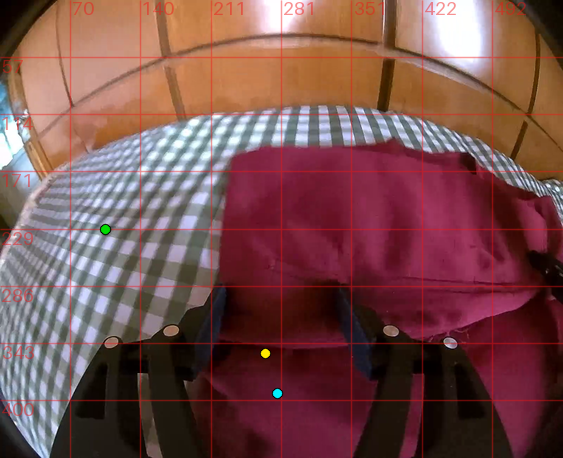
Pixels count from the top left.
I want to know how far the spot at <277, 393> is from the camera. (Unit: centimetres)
8.3 cm

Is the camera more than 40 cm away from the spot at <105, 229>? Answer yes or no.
no

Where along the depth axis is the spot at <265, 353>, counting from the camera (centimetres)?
9.8 cm

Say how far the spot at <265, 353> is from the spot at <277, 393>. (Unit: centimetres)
2.2 cm

